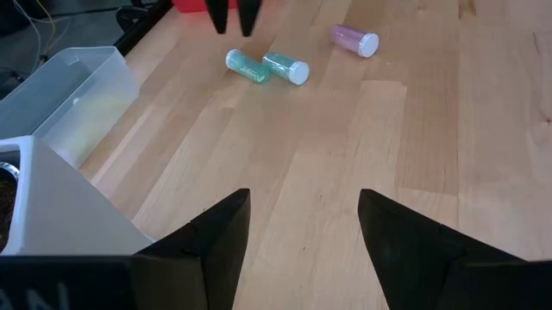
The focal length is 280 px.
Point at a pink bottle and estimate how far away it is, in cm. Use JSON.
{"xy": [360, 42], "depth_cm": 33.4}
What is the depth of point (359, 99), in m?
0.308
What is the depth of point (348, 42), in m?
0.351
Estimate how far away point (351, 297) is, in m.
0.195
